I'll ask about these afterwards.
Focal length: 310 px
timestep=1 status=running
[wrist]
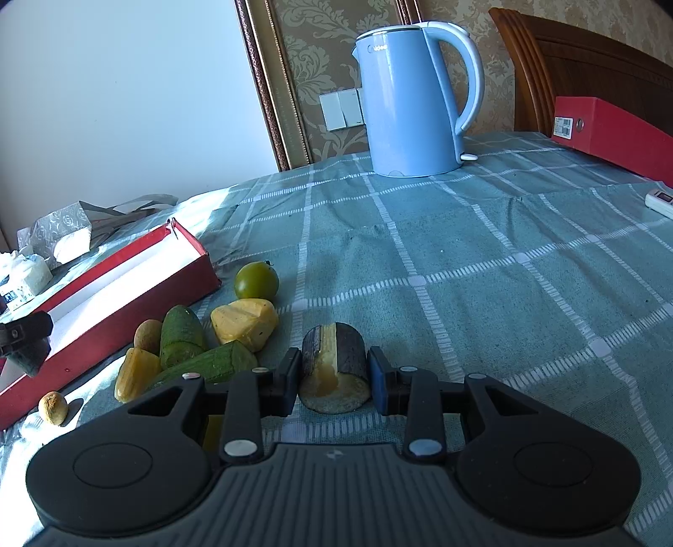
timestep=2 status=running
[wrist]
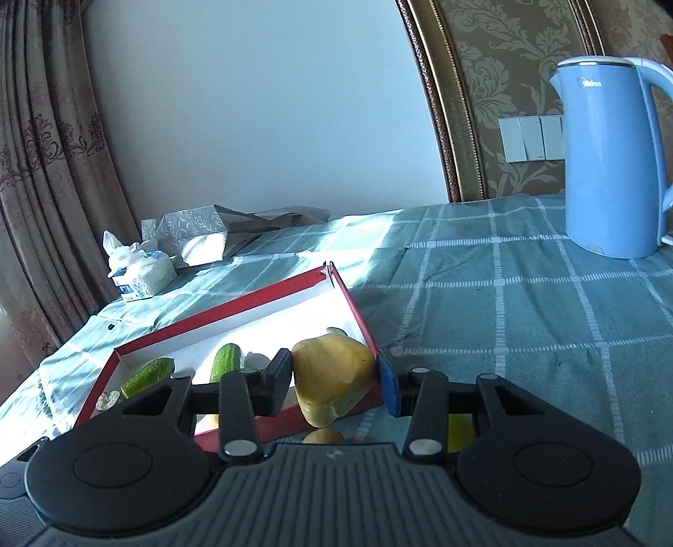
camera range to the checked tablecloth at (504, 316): 253 millimetres
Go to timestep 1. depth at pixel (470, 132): 716 millimetres
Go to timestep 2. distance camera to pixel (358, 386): 123 millimetres
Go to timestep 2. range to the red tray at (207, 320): 358 millimetres
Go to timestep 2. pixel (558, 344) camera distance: 197 millimetres
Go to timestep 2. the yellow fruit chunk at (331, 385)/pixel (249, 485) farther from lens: the yellow fruit chunk at (331, 385)
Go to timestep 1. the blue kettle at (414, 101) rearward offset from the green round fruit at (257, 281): 148 millimetres
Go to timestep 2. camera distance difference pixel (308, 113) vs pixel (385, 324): 384 millimetres
